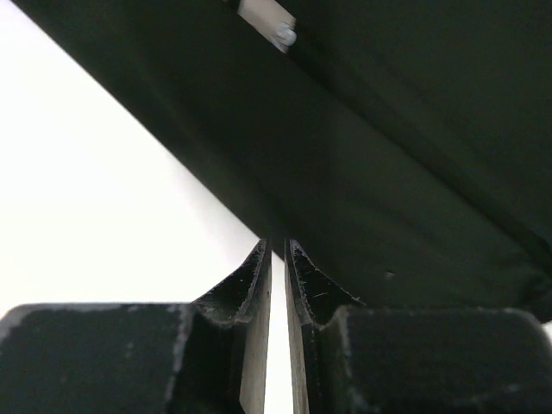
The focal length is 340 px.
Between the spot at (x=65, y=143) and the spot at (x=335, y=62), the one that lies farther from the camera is the spot at (x=65, y=143).
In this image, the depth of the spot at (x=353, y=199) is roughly 23.5 centimeters.
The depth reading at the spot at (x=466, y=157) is 21.3 centimeters.
